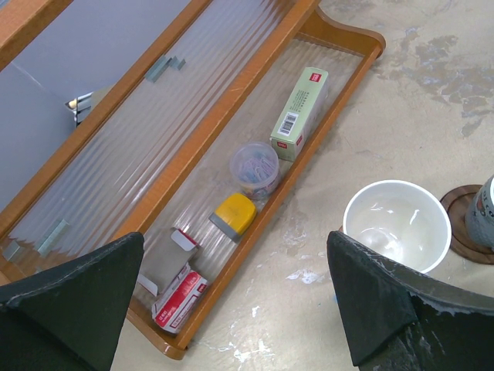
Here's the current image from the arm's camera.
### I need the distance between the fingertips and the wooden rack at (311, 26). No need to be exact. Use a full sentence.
The wooden rack at (311, 26) is located 431 millimetres from the end effector's fingertips.

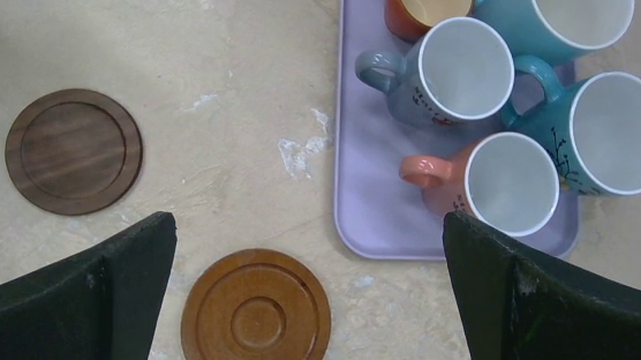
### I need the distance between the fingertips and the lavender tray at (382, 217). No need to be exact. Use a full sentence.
The lavender tray is located 222 millimetres from the end effector's fingertips.

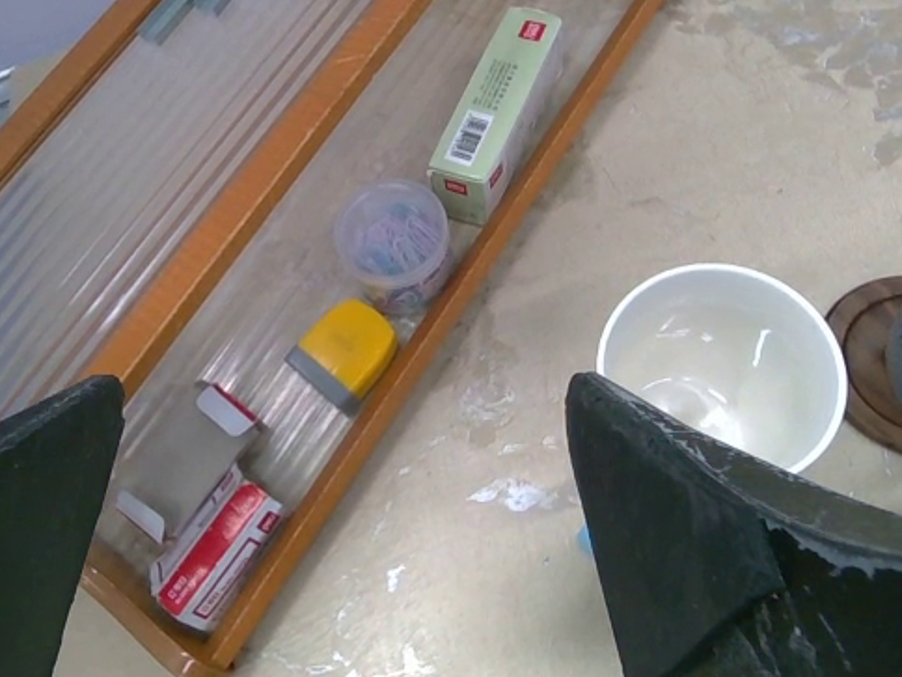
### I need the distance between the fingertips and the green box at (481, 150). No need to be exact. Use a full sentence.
The green box is located 257 millimetres from the end effector's fingertips.

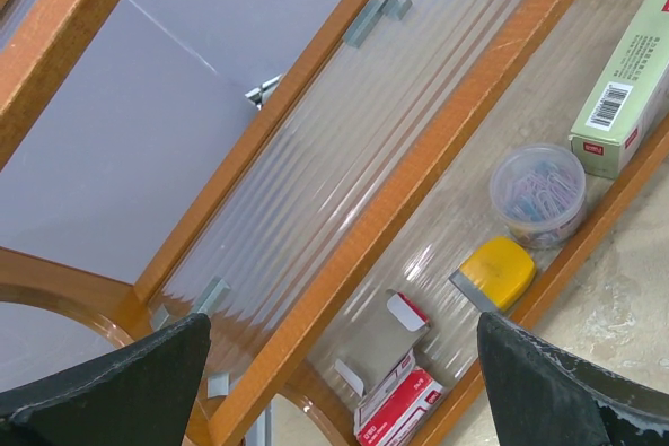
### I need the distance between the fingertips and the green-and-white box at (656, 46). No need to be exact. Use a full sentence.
The green-and-white box is located 270 millimetres from the end effector's fingertips.

